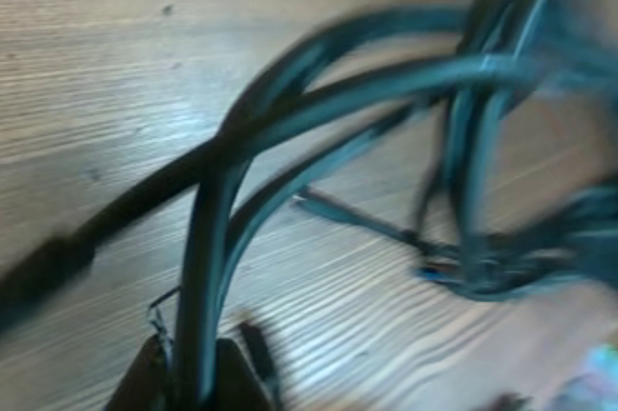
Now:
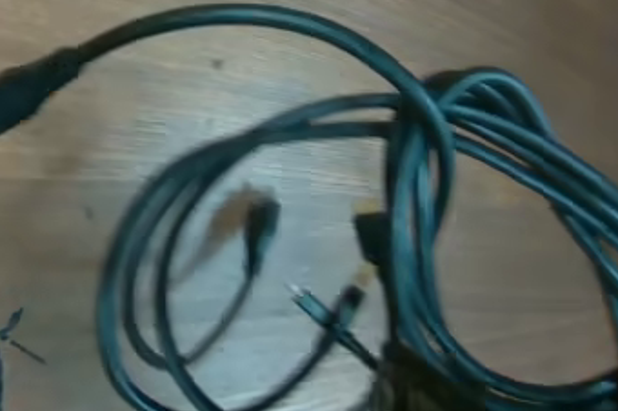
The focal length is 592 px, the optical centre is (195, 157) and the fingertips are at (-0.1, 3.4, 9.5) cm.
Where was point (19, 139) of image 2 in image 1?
[12, 124]
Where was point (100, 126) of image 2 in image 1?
[80, 94]
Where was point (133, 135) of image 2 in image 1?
[112, 94]
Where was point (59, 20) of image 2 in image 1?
[16, 7]
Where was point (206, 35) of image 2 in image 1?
out of view
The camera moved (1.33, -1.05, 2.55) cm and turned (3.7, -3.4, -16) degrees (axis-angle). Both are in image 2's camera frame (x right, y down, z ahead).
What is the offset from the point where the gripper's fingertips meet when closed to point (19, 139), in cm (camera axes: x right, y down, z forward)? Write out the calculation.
In image 1: (12, 124)
Lens distortion: small
Corrected for the turn = (12, 124) rotated by (-3.7, 3.4, 16) degrees = (61, 119)
Disparity in x = 61 - 19 = 42 px
Pixels from centre = 61 - 195 = -134 px
Depth = (focal length · move right - pixels from centre · move ahead) / disparity = (592 · 1.33 - (-134) · 2.55) / 42 = (787.36 - (-341.7)) / 42 = 1129.06 / 42 = 26.9 cm
Right of the camera = (x - centre x) · depth / focal length = (19 - 195) · 26.9 / 592 = -8.0 cm
Down from the camera = (y - centre y) · depth / focal length = (139 - 157) · 26.9 / 592 = -0.8 cm
Offset = (right, down, depth) - fingertips = (-8.0, -0.8, 26.9) - (-0.1, 3.4, 9.5) = (-7.9, -4.2, 17.4) cm
Between the fingers? no
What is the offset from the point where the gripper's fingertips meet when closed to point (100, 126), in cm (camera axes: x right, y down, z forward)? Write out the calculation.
In image 1: (80, 94)
Lens distortion: small
Corrected for the turn = (80, 94) rotated by (-3.7, 3.4, 16) degrees = (132, 108)
Disparity in x = 132 - 100 = 32 px
Pixels from centre = 132 - 195 = -63 px
Depth = (focal length · move right - pixels from centre · move ahead) / disparity = (592 · 1.33 - (-63) · 2.55) / 32 = (787.36 - (-160.65)) / 32 = 948.01 / 32 = 29.6 cm
Right of the camera = (x - centre x) · depth / focal length = (100 - 195) · 29.6 / 592 = -4.8 cm
Down from the camera = (y - centre y) · depth / focal length = (126 - 157) · 29.6 / 592 = -1.6 cm
Offset = (right, down, depth) - fingertips = (-4.8, -1.6, 29.6) - (-0.1, 3.4, 9.5) = (-4.7, -5.0, 20.1) cm
Between the fingers? no
